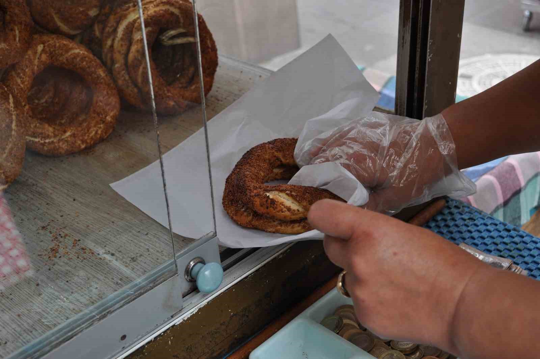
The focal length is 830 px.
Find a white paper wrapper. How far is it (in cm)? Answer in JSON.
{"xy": [249, 128], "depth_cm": 95.6}
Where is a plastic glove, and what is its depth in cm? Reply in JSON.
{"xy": [391, 159], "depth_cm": 85.0}
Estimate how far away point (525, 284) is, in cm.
58.4
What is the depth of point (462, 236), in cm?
89.1
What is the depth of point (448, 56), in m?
0.889
